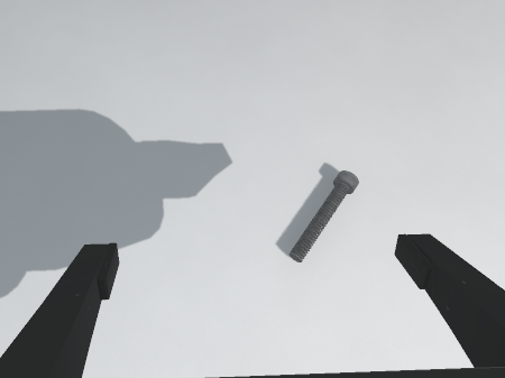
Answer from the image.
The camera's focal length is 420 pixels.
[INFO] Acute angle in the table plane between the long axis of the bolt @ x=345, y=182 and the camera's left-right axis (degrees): 56
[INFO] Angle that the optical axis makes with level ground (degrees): 64
